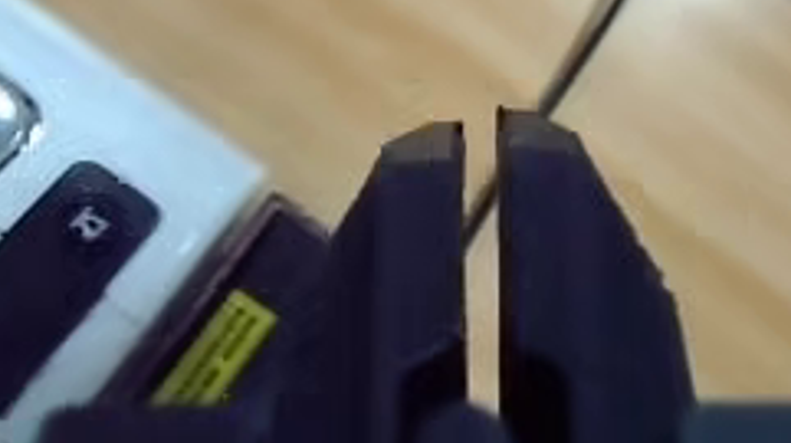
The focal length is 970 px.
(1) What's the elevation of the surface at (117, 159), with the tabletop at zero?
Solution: 216 millimeters.
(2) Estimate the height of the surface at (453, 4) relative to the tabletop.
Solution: 0 millimeters.
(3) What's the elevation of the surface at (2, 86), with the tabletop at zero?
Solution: 217 millimeters.
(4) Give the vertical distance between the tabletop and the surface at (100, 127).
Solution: 215 millimeters.
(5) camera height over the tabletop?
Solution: 420 millimeters.
